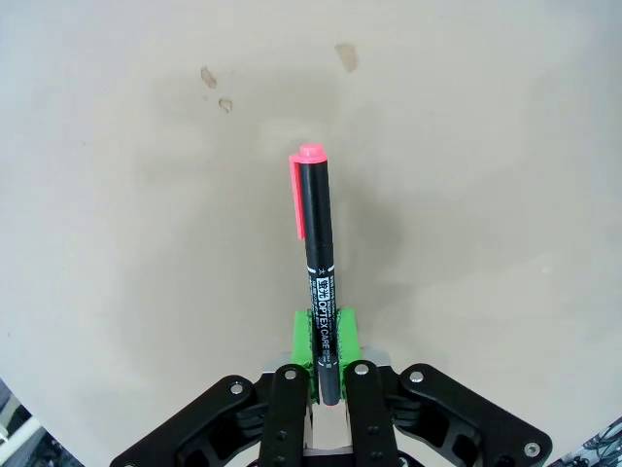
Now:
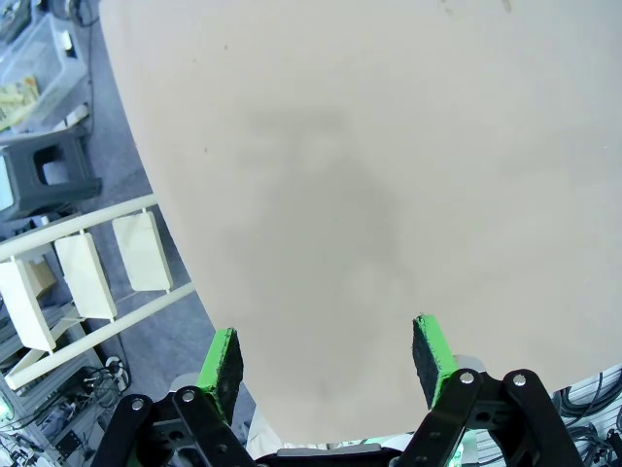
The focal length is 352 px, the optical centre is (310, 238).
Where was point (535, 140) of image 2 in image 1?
[412, 298]
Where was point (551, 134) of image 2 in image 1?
[443, 282]
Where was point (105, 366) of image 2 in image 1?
hidden
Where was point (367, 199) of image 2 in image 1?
[179, 395]
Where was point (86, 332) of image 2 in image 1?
hidden
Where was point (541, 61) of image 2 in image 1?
[423, 158]
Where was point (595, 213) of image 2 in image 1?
[520, 358]
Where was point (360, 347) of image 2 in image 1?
out of view
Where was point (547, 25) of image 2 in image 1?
[436, 78]
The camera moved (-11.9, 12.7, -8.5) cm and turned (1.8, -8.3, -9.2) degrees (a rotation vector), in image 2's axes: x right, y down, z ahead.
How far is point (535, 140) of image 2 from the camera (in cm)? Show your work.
In image 1: (412, 298)
Lens distortion: too large to triangulate
Estimated depth ≈ 24.6 cm
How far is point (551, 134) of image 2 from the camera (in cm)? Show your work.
In image 1: (443, 282)
Lens distortion: too large to triangulate
Estimated depth ≈ 24.0 cm
